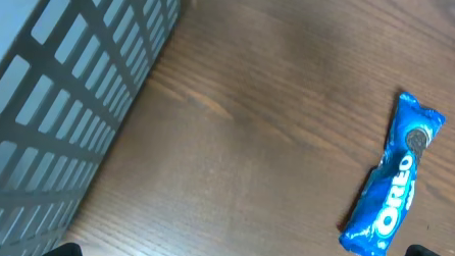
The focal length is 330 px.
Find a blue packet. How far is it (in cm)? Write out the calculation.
Location: (388, 192)
Endpoints: (360, 255), (423, 108)
Size in pixels = sqrt((423 - 360)^2 + (255 - 108)^2) = 160 px
Actual size ≈ 18.1 cm
Distance from the camera = focal length * actual size / size in pixels = 330 * 18.1 / 160 = 37.3 cm
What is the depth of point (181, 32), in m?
0.391
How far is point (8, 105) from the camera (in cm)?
15.4
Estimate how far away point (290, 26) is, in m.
0.406
